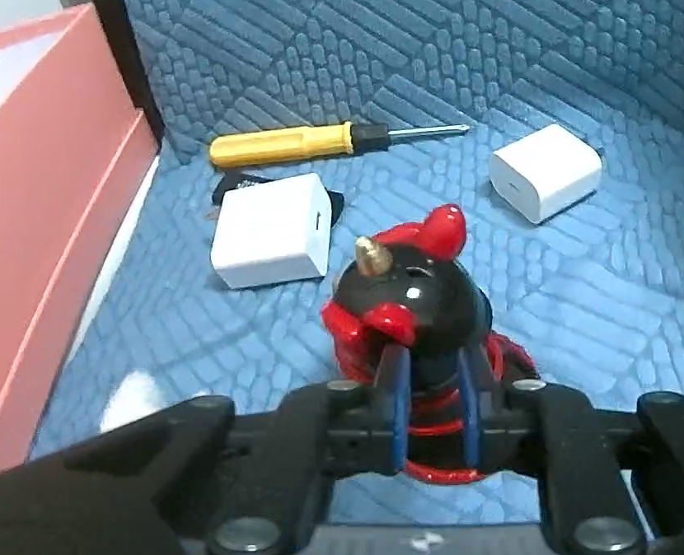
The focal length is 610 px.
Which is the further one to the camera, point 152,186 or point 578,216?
point 152,186

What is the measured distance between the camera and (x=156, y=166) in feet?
1.356

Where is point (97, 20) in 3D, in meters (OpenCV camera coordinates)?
(-0.165, -0.161, 0.353)

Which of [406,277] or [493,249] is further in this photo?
[493,249]

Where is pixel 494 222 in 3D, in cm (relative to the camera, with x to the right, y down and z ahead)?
(7.9, -2.8, 31.1)

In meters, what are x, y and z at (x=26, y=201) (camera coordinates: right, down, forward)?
(-0.165, -0.035, 0.286)

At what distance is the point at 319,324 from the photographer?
0.292 meters

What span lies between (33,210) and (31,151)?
0.031 metres

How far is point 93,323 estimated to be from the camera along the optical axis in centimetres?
32.5

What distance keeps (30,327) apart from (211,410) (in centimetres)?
23.6

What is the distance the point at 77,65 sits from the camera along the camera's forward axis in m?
0.327

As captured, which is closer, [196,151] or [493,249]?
[493,249]

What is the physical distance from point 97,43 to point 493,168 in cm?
25.5

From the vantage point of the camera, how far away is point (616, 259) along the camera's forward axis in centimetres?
27.4

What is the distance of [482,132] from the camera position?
0.358m

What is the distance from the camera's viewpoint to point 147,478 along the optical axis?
71 mm

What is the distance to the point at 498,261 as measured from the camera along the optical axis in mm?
293

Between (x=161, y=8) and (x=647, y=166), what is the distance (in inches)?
11.93

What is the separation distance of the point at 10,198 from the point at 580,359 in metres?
0.279

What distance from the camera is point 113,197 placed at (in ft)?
1.196

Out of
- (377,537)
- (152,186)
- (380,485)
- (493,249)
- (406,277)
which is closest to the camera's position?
(377,537)

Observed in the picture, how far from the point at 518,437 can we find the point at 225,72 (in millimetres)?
328

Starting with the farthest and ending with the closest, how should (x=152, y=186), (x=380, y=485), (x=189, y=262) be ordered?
(x=152, y=186) > (x=189, y=262) > (x=380, y=485)
